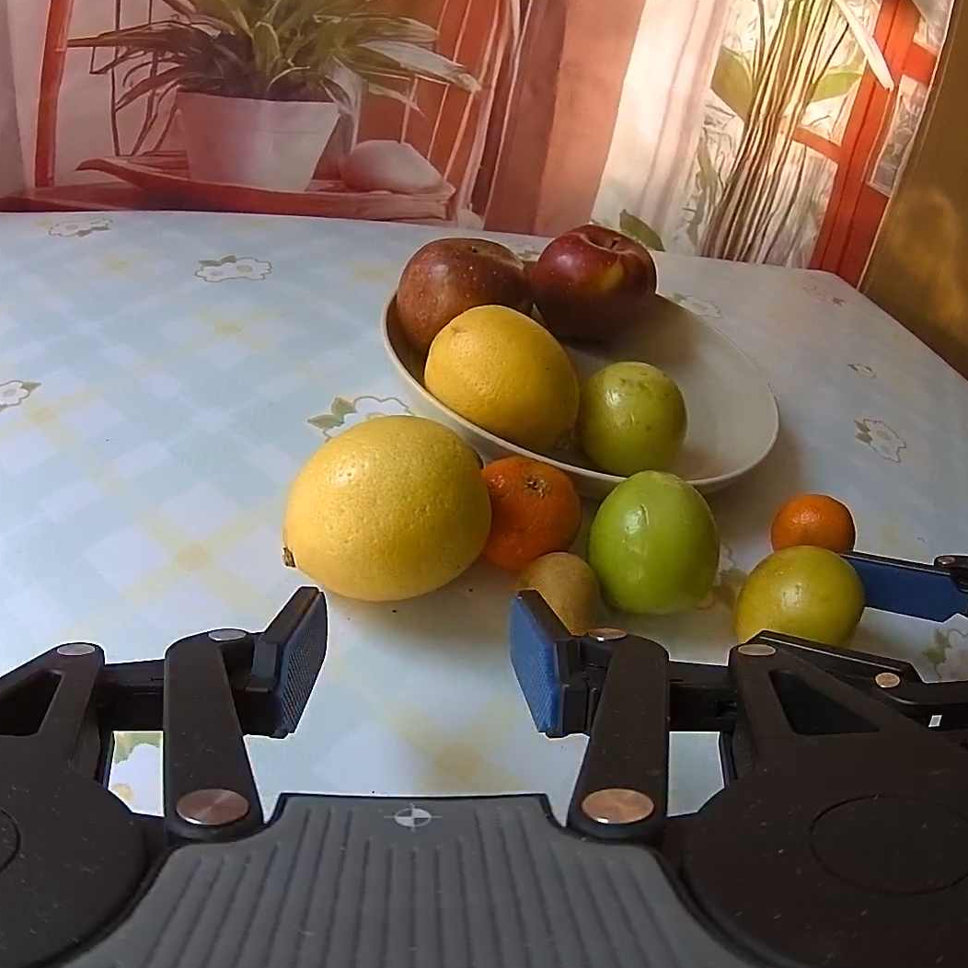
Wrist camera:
If the potted plant at column 251, row 65 were pushed to the left in the image, would it end up nearer the photo's centre?
no

If you covered the right half of this photo with your hand, would most of the potted plant at column 251, row 65 still be visible?
yes

If someone wrongly assumed the small round tan-brown fruit at column 451, row 277 and the lemon at column 389, row 506 were equally far from the camera, would they overestimate or underestimate how big the small round tan-brown fruit at column 451, row 277 is compared with the lemon at column 389, row 506?
underestimate

